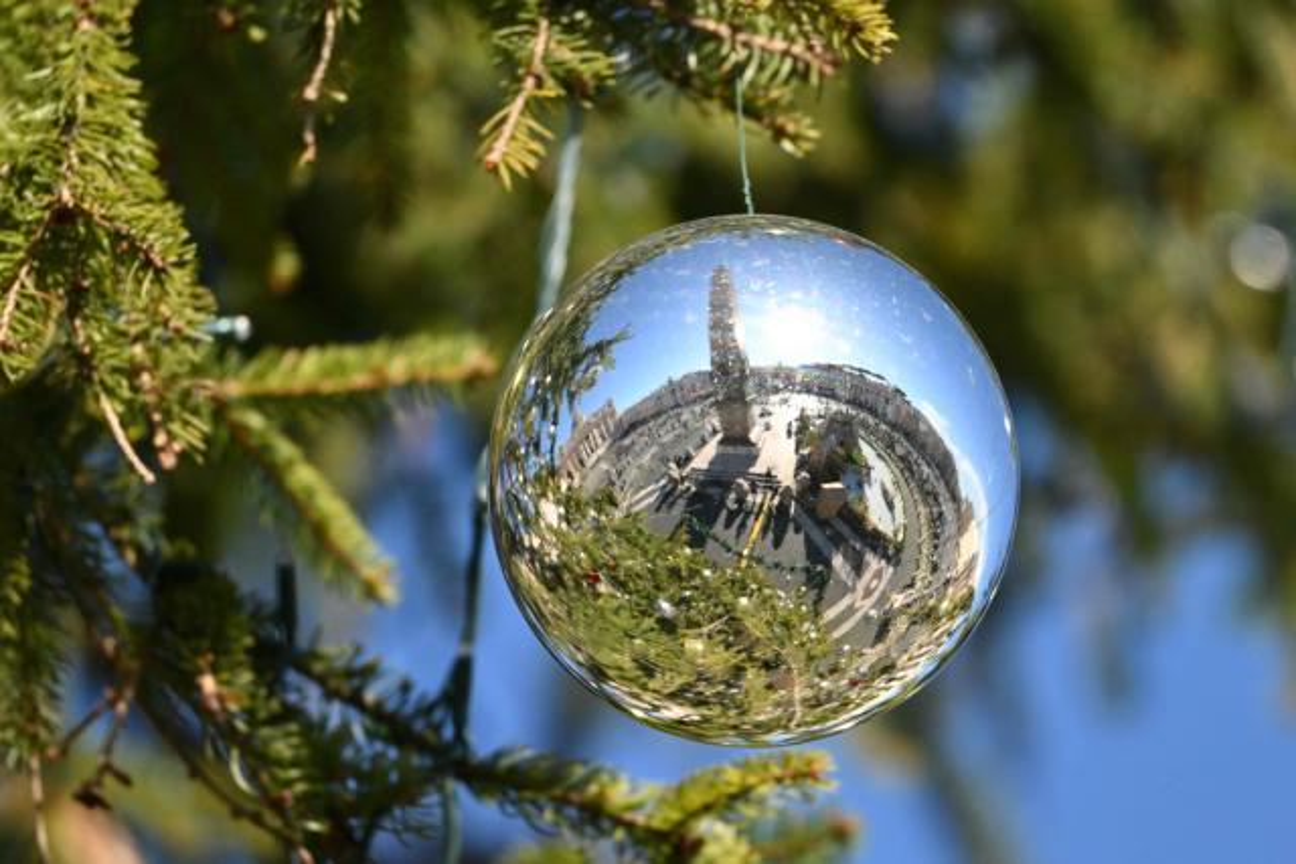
| measured depth of the christmas ball | 450 millimetres |
| measured depth of the pine branch @ (357, 369) | 568 millimetres |
| measured depth of the conifer twig @ (521, 98) | 498 millimetres |
